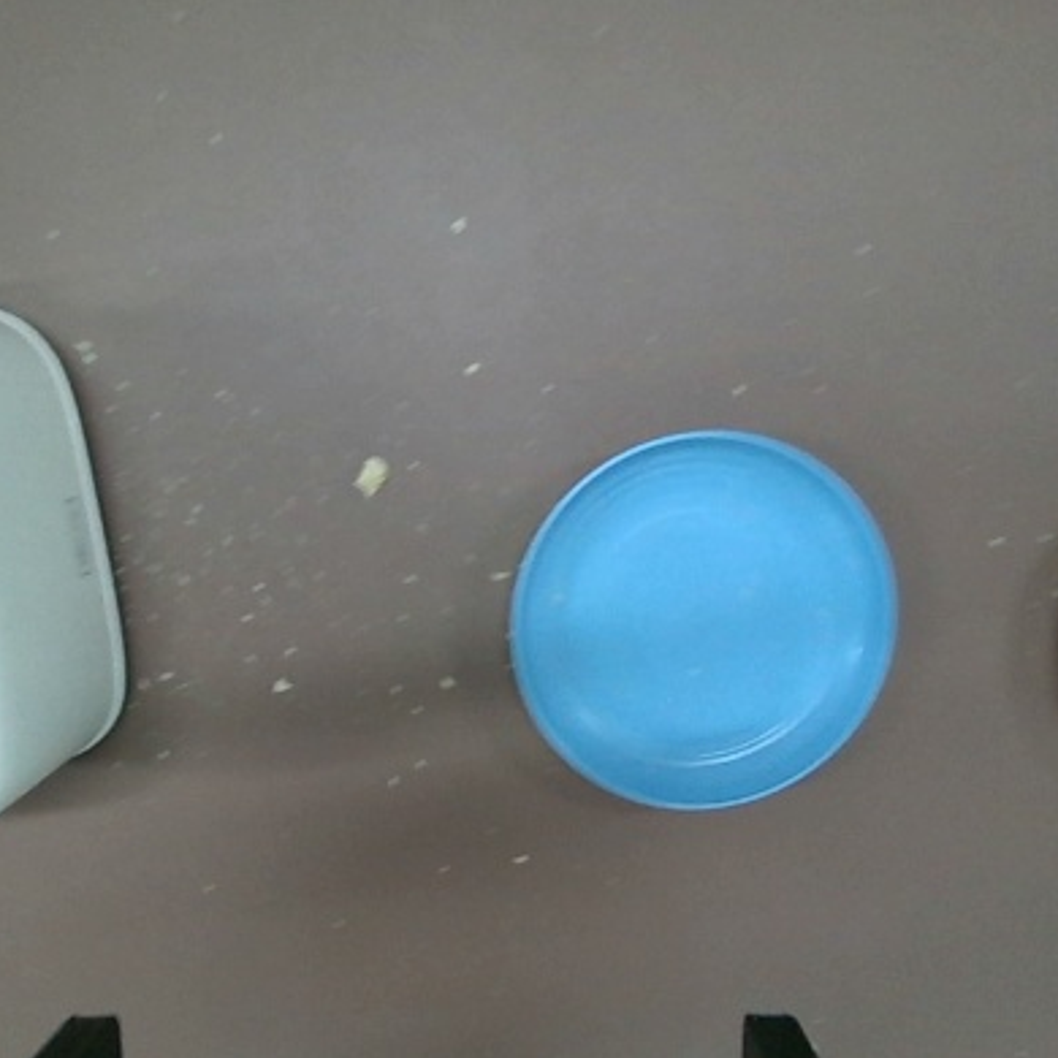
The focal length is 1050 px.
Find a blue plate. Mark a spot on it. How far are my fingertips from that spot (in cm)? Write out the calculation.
Where the fingertips would meet: pixel (437, 1038), depth ≈ 16.4 cm
Blue plate: pixel (706, 595), depth ≈ 55.6 cm
Ahead = object depth - fingertip depth = 55.6 - 16.4 = 39.2 cm
Right of the fingertips ≈ 11.8 cm
Down from the fingertips ≈ -8.6 cm
Total distance = √(ahead² + right² + down²) = √(39.2² + 11.8² + (-8.6)²) = 41.8 cm
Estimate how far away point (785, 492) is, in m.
0.539
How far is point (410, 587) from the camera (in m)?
0.555
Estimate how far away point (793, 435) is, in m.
0.544
